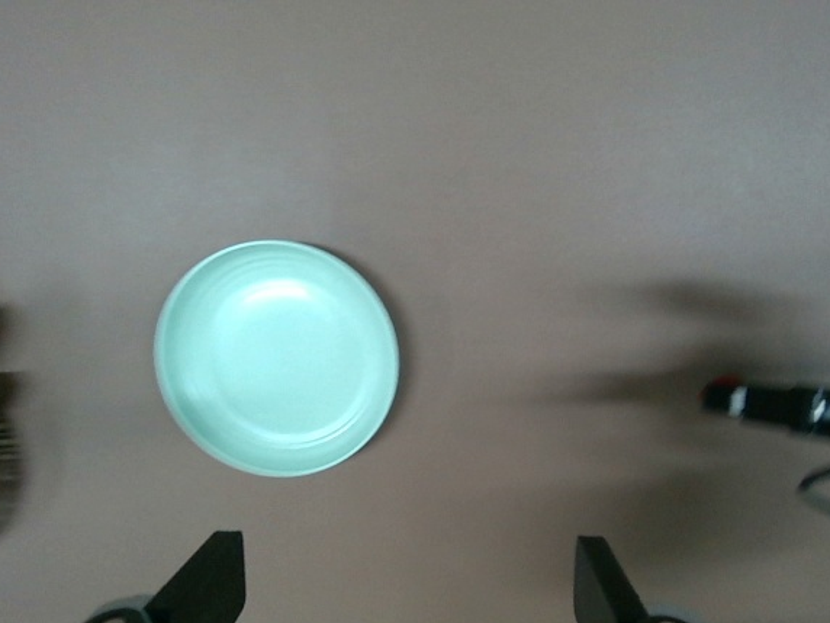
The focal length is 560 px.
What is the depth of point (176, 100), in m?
0.442
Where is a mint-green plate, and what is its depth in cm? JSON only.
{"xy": [277, 349], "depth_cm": 48.0}
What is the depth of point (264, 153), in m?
0.450
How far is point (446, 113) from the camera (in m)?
0.444
